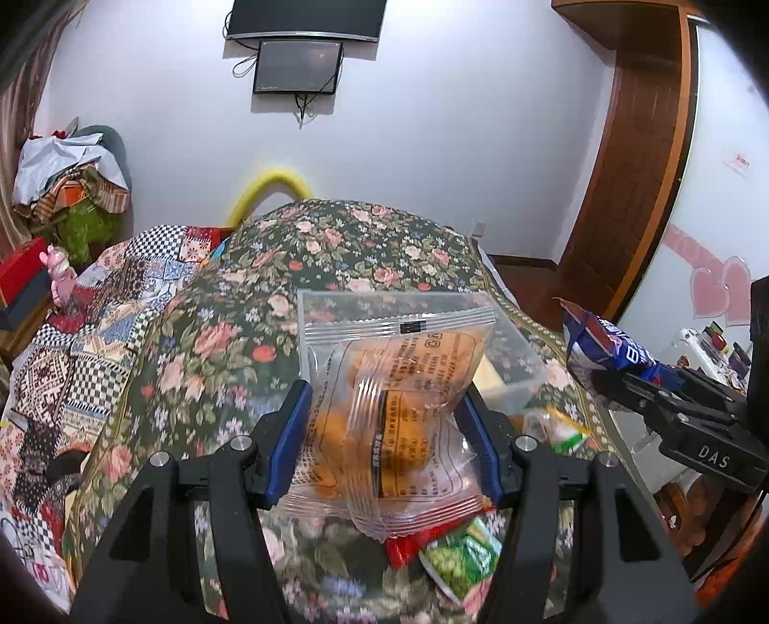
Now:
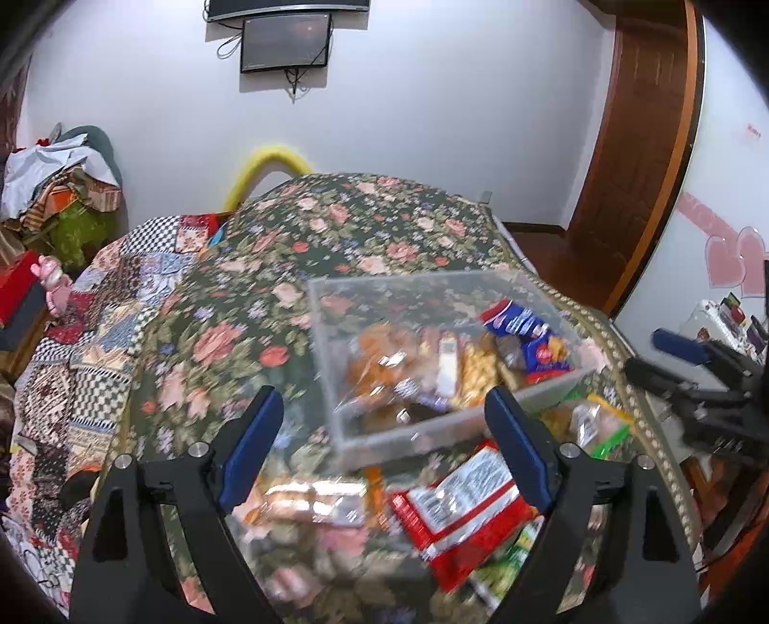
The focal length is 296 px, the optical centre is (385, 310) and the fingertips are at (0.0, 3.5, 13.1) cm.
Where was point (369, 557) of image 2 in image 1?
[328, 530]
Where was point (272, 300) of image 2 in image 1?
[266, 308]
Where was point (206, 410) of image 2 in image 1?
[201, 393]
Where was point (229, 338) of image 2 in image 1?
[226, 336]
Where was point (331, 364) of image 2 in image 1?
[313, 364]
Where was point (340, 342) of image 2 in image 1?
[322, 347]
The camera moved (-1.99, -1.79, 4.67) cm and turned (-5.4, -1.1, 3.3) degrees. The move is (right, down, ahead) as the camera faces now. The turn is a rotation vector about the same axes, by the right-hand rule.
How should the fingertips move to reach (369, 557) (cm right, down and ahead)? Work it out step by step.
Same point in image 1: (328, 530)
Lens distortion: too large to triangulate
Depth ≈ 15.9 cm
Right of the camera ≈ -1.2 cm
Down from the camera ≈ 18.1 cm
From the fingertips = (right, down, depth) - fingertips = (-1.2, 18.1, 15.9) - (0.0, 3.5, 13.1) = (-1.2, 14.6, 2.8) cm
Between the fingers? no
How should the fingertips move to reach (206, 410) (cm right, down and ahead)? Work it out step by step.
Same point in image 1: (201, 393)
Lens distortion: significant, but it mostly cancels in the depth
Without the rotation = (201, 393) rotated by (5.4, 1.1, -3.3) degrees = (217, 373)
Disparity in y = 373 - 410 = -37 px
Pixels from centre = 373 - 310 = 63 px
Depth = (focal length × move down - pixels from centre × move ahead) / disparity = (296 × (-1.79) - 63 × 4.67) / (-37) = (-529.84 - 294.21) / (-37) = -824.05 / (-37) = 22.3 cm
Right of the camera ≈ -16.4 cm
Down from the camera ≈ 9.2 cm
From the fingertips = (right, down, depth) - fingertips = (-16.4, 9.2, 22.3) - (0.0, 3.5, 13.1) = (-16.4, 5.7, 9.2) cm
Between the fingers? no
